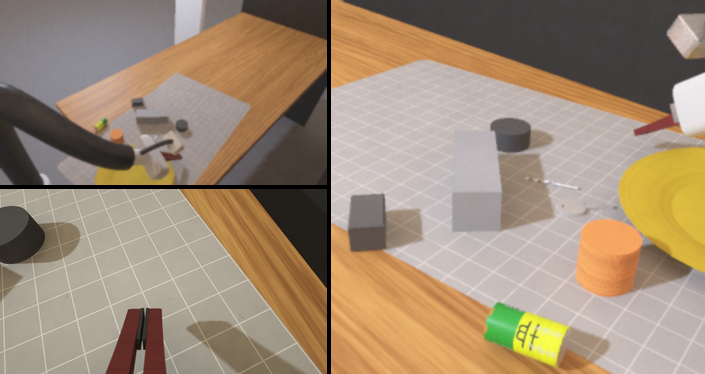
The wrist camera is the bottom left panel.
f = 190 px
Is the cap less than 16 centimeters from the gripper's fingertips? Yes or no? yes
